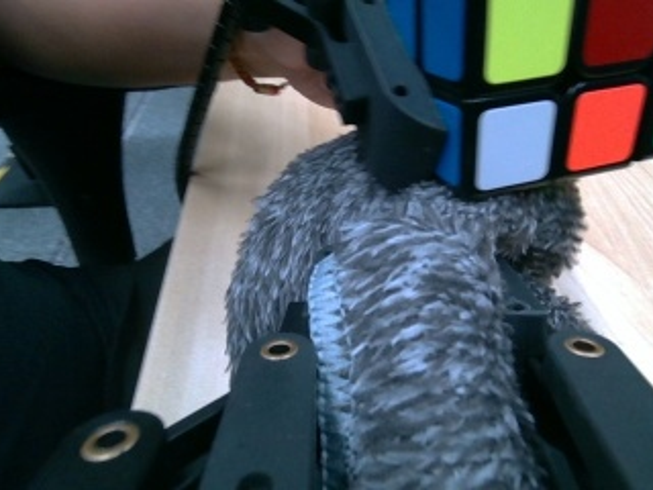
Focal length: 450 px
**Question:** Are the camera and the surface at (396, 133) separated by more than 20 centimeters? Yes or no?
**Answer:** no

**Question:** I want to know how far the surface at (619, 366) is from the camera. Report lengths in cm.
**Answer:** approx. 6.2 centimeters

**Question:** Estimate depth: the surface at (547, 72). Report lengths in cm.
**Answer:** approx. 9.5 centimeters

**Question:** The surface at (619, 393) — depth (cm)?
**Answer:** approx. 5.7 centimeters

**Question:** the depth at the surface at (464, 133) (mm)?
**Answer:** approx. 100 millimeters

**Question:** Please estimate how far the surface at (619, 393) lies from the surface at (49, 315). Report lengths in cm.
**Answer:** approx. 29.9 centimeters

